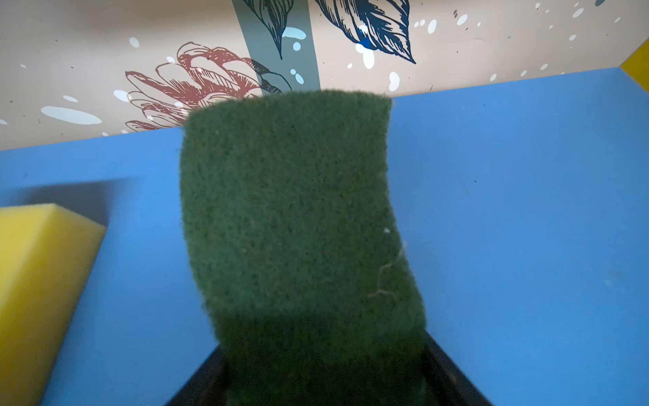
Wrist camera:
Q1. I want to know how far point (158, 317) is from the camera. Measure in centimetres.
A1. About 11.5 centimetres.

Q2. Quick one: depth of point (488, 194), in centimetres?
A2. Maybe 12.8 centimetres.

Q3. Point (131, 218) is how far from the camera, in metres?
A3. Maybe 0.140 metres.

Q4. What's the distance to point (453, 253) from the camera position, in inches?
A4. 4.6 inches, roughly.

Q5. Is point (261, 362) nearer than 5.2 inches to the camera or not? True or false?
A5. true

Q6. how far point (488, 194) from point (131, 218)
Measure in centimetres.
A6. About 20.7 centimetres.

